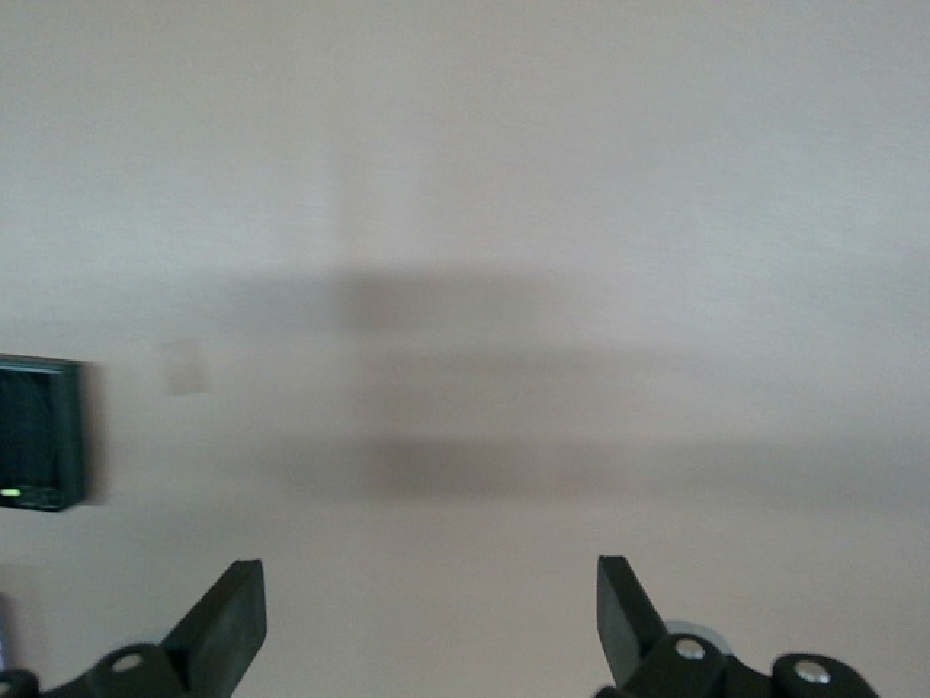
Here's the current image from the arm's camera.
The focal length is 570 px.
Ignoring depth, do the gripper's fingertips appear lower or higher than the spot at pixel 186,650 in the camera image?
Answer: The gripper's fingertips are higher in the camera image.
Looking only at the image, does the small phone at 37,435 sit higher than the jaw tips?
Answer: Yes.
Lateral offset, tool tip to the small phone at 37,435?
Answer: For the small phone at 37,435: 8.9 inches left.
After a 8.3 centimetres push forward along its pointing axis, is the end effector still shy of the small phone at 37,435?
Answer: yes
